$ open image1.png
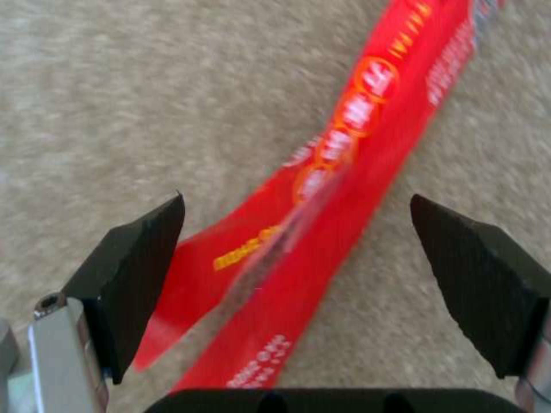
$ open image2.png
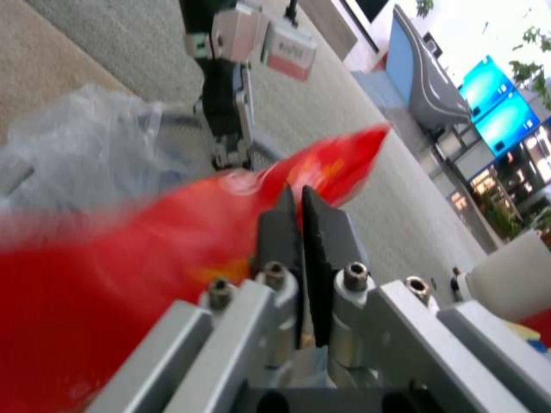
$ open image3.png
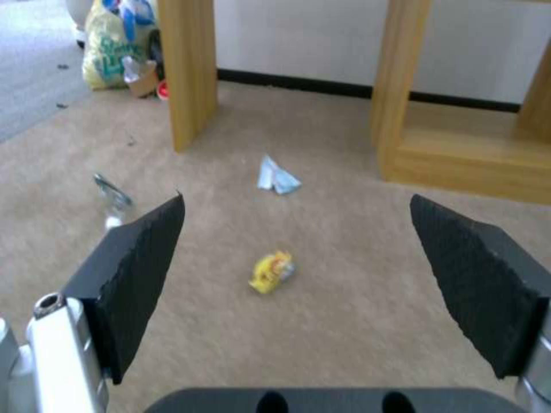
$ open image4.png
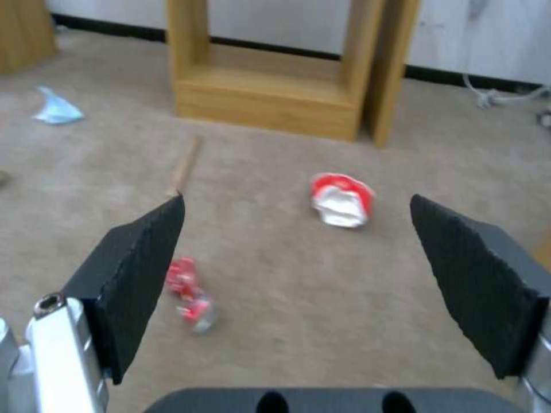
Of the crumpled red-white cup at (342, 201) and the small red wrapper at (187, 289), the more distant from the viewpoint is the crumpled red-white cup.
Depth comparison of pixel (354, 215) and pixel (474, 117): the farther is pixel (474, 117).
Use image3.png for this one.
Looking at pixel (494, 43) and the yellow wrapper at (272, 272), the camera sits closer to the yellow wrapper at (272, 272).
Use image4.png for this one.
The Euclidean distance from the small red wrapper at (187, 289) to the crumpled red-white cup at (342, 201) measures 14 inches.
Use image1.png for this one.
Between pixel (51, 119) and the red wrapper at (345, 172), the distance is 7 inches.
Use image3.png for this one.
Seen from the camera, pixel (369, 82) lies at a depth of 54 inches.
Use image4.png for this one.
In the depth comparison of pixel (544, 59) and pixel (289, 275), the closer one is pixel (289, 275).
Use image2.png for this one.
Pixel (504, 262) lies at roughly 59 inches from the camera.
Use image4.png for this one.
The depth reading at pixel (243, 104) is 35 inches.
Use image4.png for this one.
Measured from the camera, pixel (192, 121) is 36 inches away.
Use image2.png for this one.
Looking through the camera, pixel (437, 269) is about 60 inches away.
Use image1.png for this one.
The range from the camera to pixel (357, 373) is 5 inches.
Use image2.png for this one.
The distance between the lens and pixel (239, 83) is 8 inches.
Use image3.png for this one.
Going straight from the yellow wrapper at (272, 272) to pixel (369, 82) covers 43 inches.
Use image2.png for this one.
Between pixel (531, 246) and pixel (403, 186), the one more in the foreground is pixel (531, 246).
